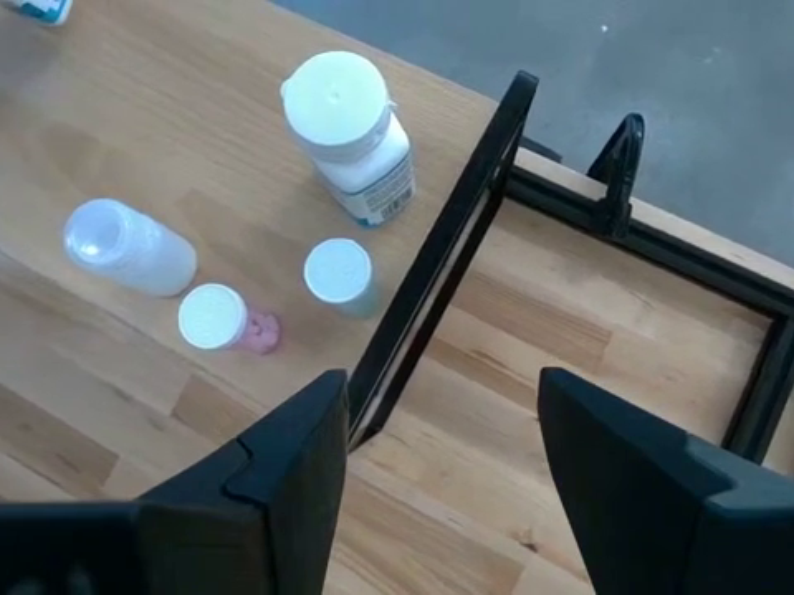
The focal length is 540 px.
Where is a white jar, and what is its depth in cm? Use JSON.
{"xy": [344, 123], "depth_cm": 19.8}
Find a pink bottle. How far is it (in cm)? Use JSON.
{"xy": [222, 324], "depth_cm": 21.1}
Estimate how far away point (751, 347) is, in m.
0.398
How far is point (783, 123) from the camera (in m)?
1.324
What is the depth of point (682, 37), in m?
1.373
